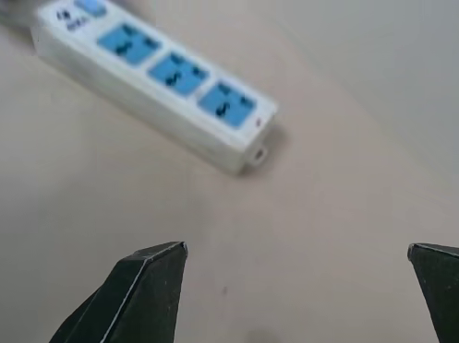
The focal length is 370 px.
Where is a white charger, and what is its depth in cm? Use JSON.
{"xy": [86, 36], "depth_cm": 25.0}
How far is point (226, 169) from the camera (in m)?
0.280
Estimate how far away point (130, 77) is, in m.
0.252
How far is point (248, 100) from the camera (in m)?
0.274
